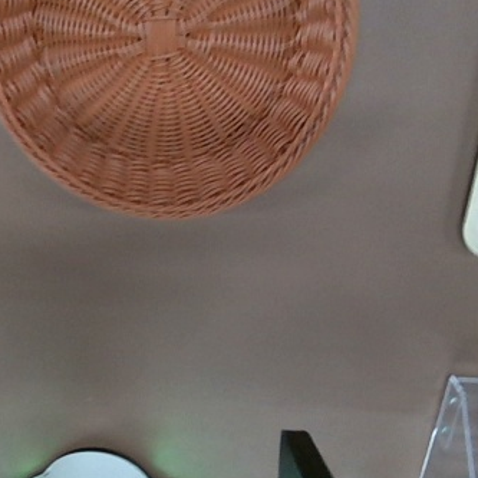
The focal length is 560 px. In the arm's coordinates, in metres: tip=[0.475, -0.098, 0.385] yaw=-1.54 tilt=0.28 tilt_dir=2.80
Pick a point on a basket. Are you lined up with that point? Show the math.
Basket: pixel (165, 48)
Where the gripper would land: (188, 145)
Error right in the picture ~ -0.019 m
Error up in the picture ~ 0.083 m
Picture right, in the arm's axes = (cos(yaw), sin(yaw)) = (cos(-1.54), sin(-1.54)) = (0.031, -1.000)
Picture up, in the arm's axes = (-sin(yaw), cos(yaw)) = (1.000, 0.031)
Move = error right * picture right + error up * picture up = -0.019 * (0.031, -1.000) + 0.083 * (1.000, 0.031) = (0.082, 0.022) m
Target = tip + move = (0.475, -0.098) + (0.082, 0.022) = (0.557, -0.076) m
Distance to move = sqrt(0.082**2 + 0.022**2) = 0.085 m
Lined up (within 0.02 m)? 0.085 >= 0.02, so no
